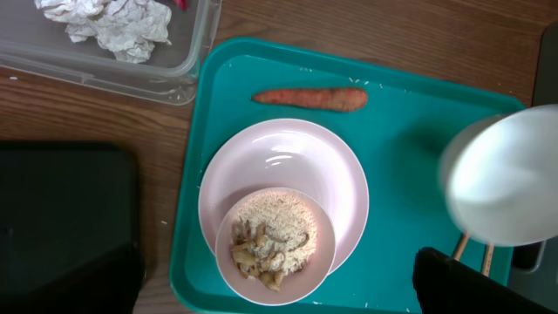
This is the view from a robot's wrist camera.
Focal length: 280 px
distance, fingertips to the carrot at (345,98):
238 mm
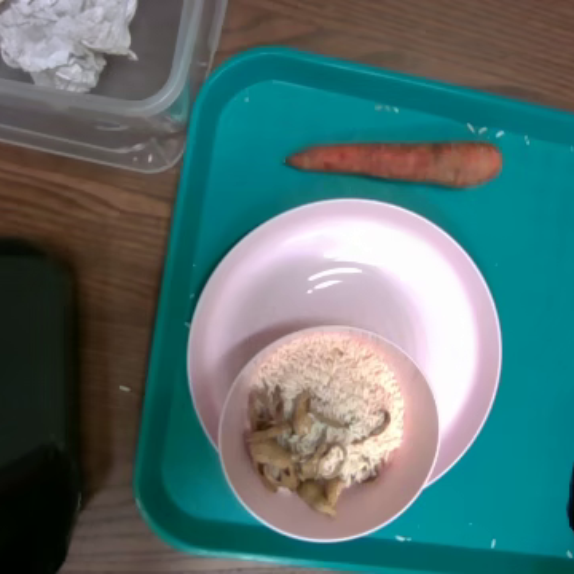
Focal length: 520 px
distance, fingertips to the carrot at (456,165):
238 mm
